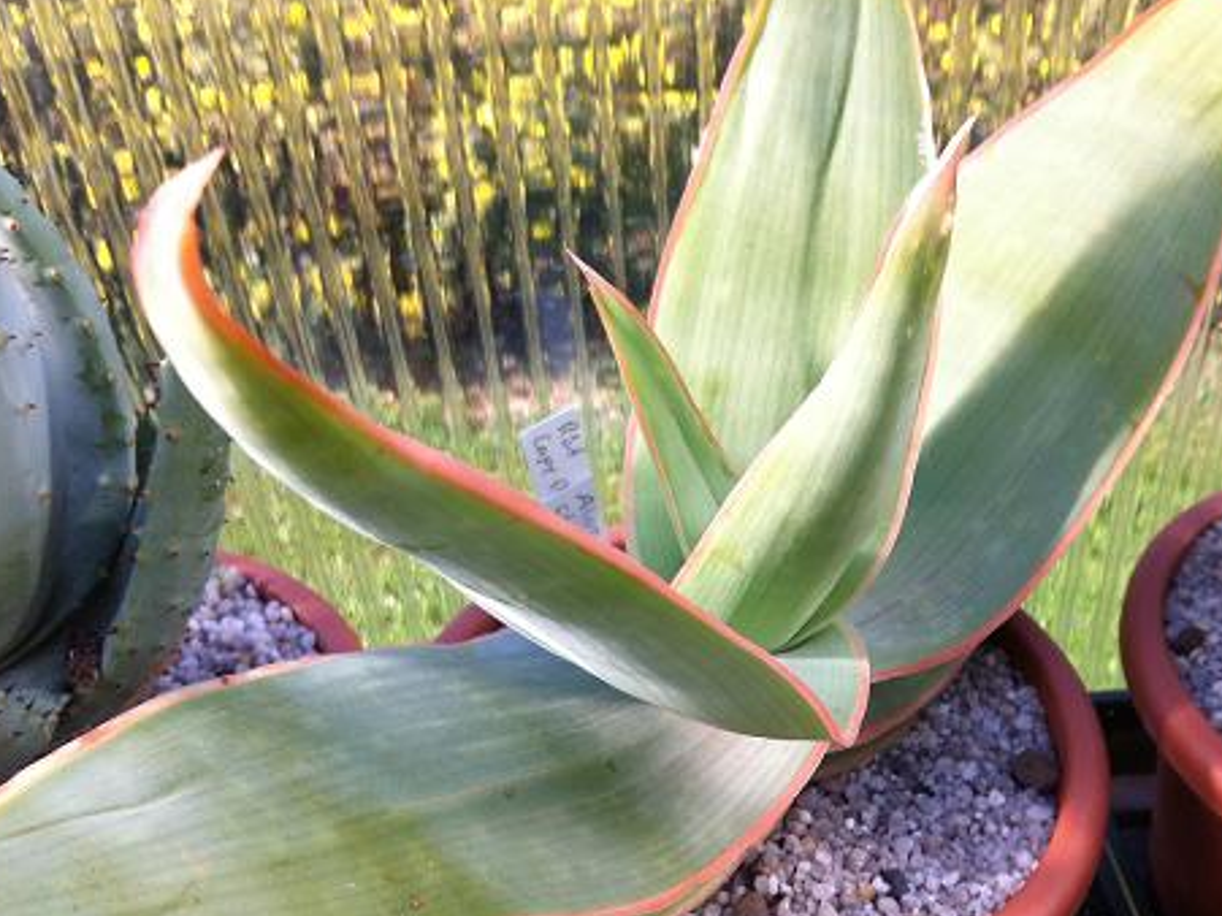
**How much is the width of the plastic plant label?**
1.7 centimetres

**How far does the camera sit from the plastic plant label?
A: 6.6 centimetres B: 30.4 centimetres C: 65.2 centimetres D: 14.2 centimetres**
C

